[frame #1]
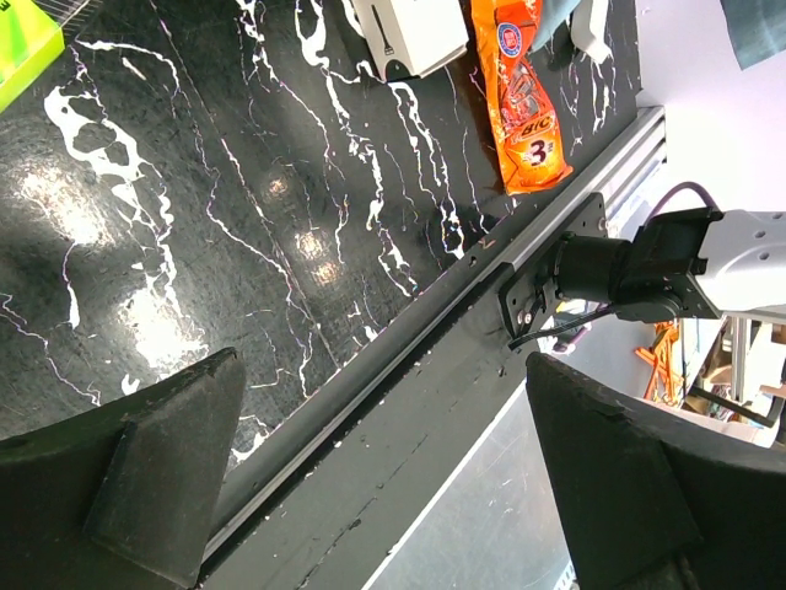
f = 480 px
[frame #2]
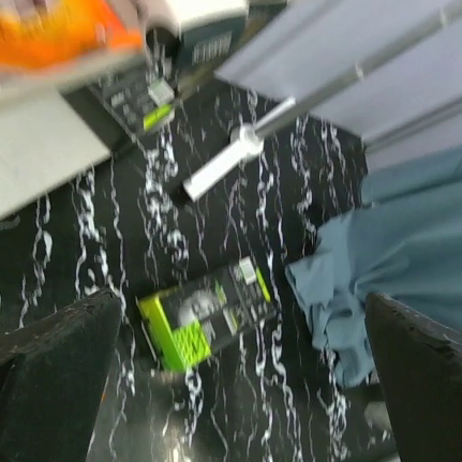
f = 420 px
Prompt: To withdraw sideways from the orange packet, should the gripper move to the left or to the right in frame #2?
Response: Right

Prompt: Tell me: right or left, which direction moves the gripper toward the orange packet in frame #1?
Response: Right

